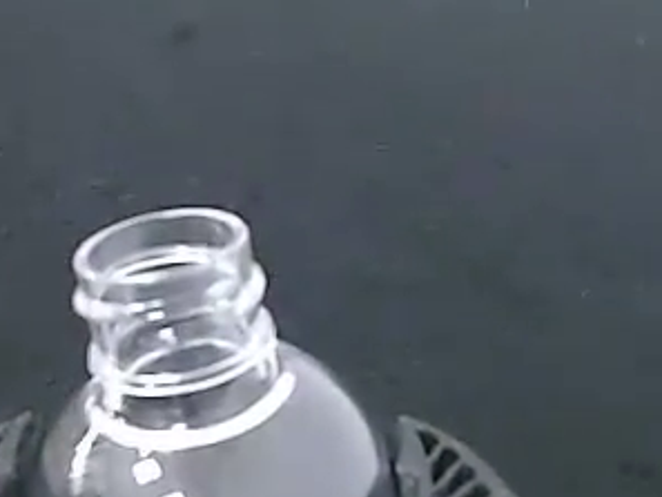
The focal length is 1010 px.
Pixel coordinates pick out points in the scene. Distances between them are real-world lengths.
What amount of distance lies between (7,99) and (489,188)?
0.174 m

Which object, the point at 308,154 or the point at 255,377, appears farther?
the point at 308,154

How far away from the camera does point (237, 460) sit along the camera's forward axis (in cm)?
10.5

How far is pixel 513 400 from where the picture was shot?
0.293 metres

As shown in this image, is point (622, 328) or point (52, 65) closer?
point (622, 328)

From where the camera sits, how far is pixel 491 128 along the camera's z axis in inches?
14.70

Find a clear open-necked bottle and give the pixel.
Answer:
(174, 315)

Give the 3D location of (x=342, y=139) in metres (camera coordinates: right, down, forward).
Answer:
(0.004, -0.039, 0.361)

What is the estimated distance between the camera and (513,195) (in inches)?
13.79

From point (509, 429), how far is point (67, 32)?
0.746ft

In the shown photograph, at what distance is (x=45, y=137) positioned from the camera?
0.346 metres

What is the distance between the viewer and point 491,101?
0.384 meters

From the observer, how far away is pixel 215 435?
0.106 meters

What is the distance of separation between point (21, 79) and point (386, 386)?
0.183 m

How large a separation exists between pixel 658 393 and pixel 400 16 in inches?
7.42

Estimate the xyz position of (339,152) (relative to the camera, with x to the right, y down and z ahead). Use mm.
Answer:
(3, -33, 356)

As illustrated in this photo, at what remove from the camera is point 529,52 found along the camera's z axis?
1.334 feet

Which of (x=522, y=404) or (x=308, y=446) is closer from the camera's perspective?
(x=308, y=446)
